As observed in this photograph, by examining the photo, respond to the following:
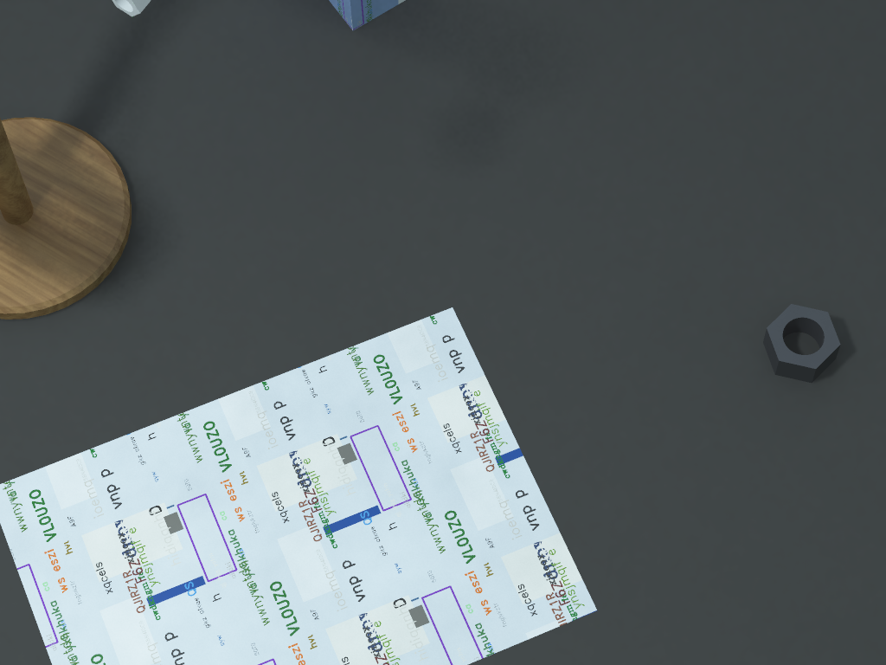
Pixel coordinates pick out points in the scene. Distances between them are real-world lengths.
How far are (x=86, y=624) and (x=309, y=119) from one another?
35.4cm

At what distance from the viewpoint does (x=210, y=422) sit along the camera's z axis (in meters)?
1.383

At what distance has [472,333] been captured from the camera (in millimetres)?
1405

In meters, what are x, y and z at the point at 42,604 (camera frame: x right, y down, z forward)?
(-0.230, 0.156, 1.336)

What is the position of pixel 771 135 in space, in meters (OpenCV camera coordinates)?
(0.206, -0.124, 1.460)

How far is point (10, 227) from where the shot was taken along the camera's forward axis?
1.426 m

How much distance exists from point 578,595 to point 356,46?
39.4cm

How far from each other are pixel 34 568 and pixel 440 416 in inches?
9.97

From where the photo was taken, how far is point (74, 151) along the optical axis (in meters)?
1.448

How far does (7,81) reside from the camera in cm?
148.7

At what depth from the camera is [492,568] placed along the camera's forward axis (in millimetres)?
1340

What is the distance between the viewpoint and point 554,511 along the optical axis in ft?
4.446

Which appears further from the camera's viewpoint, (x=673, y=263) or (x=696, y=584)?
(x=673, y=263)

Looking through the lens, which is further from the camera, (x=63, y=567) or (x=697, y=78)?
(x=697, y=78)

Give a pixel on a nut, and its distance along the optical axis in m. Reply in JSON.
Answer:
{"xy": [808, 326], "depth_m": 1.391}

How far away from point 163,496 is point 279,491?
6.8cm

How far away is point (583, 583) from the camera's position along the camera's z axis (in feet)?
4.382
